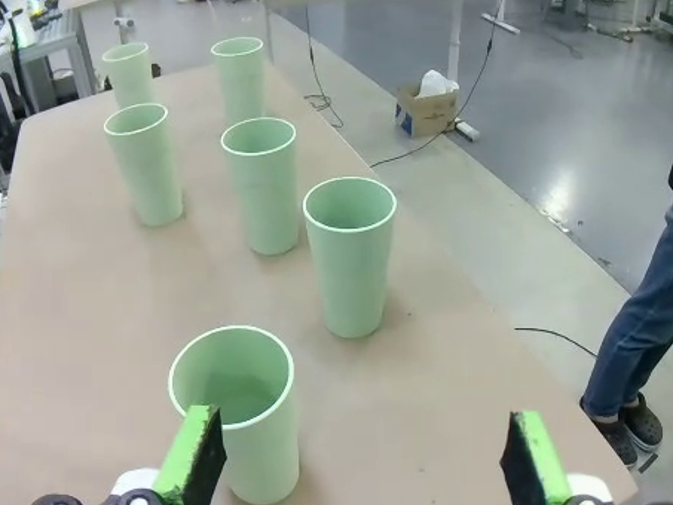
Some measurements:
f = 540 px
Measured from the camera, the surface at <305, 122> is 0.97 metres away.
Measured from the camera, the surface at <125, 135> is 0.64 metres away.
Measured from the camera, the surface at <244, 342> is 0.40 metres away.
Measured from the camera, the surface at <323, 21> is 4.36 metres away.
Measured from the camera, the surface at <614, 230> is 2.14 metres away.
Measured from the camera, the surface at <459, 0> is 2.48 metres away.
The distance of the surface at <323, 21> from the surface at <477, 69> is about 1.59 metres.
In camera coordinates, the surface at <477, 69> has a depth of 3.47 metres.
